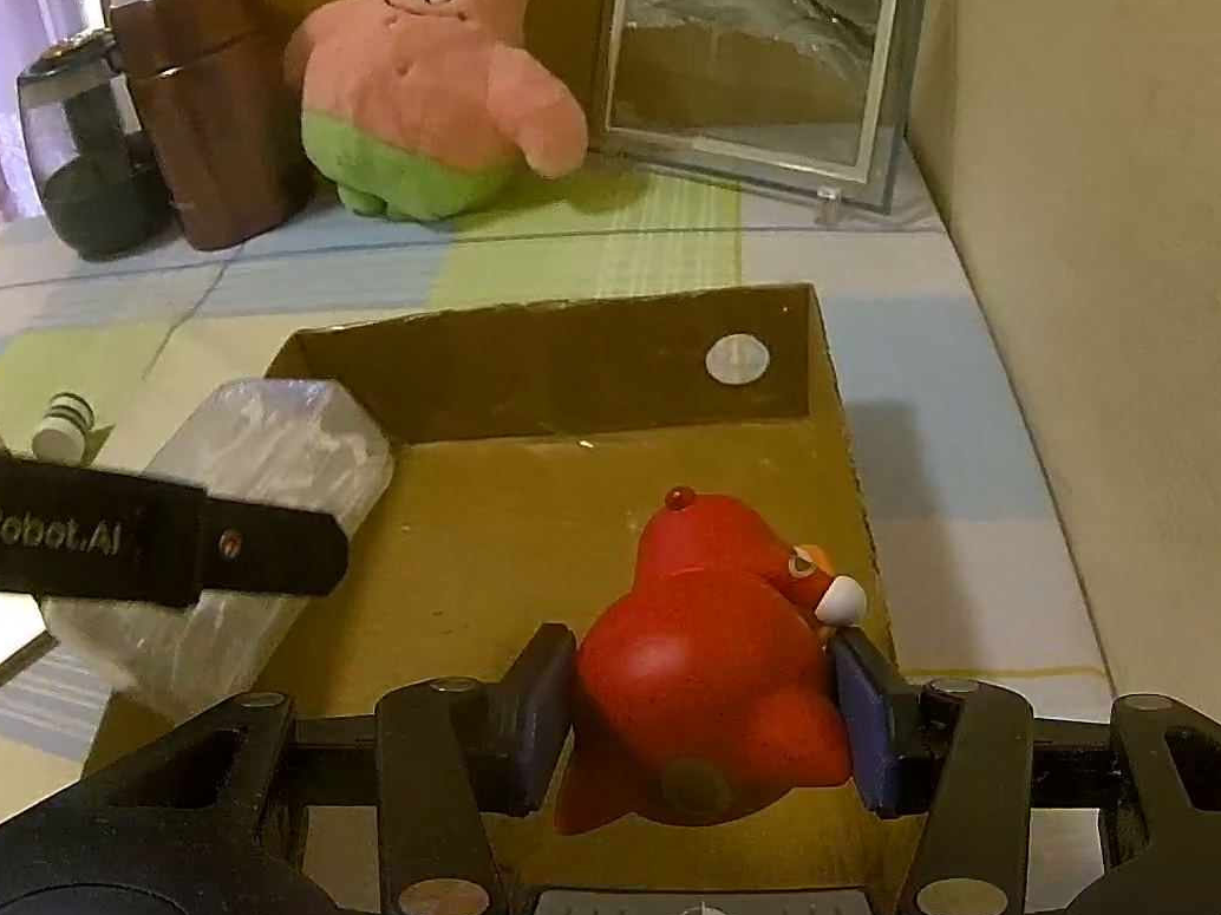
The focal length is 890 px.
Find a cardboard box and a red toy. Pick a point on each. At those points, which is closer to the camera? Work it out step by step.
Cardboard box: pixel (542, 430), depth: about 36.6 cm
Red toy: pixel (706, 712), depth: about 11.6 cm
Compare the depths: 11.6 < 36.6
Closer: red toy
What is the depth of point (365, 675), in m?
0.28
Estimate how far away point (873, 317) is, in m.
0.43
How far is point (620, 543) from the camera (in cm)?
32.3
